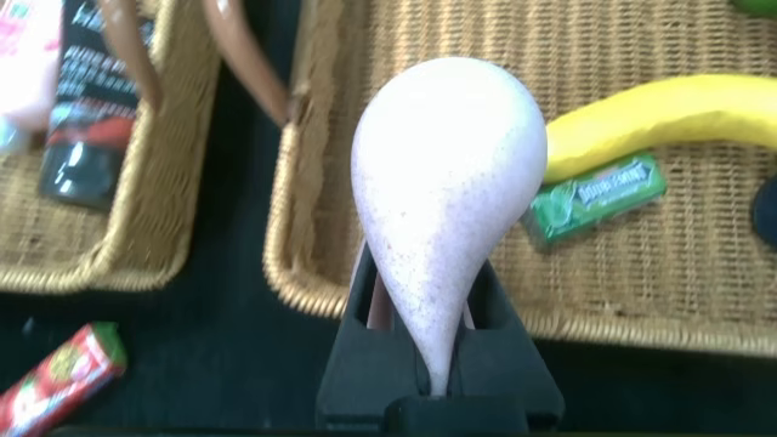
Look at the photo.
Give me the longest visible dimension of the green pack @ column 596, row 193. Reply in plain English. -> It comes to about 8.4 cm.
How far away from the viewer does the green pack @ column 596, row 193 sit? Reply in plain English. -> Estimated at 23.2 cm.
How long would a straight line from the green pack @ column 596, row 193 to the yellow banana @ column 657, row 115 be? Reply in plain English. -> My estimate is 5.4 cm.
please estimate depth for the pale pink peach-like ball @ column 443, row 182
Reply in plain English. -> It's roughly 7.7 cm from the lens.
